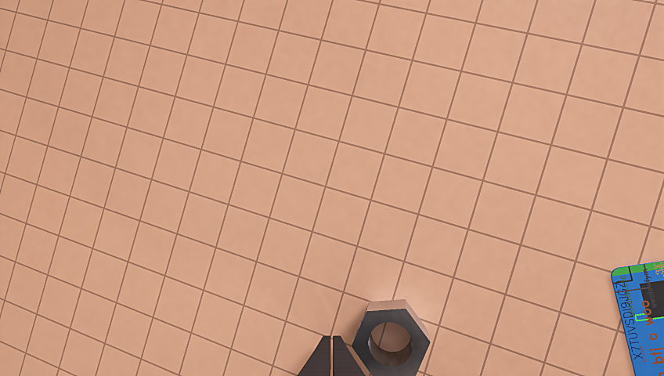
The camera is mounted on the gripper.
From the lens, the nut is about 14.4 centimetres away.
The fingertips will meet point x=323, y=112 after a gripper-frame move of 0.4 centimetres left, 9.3 centimetres up and 2.5 centimetres forward.
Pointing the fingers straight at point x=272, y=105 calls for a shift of 2.6 centimetres left and 9.6 centimetres up.
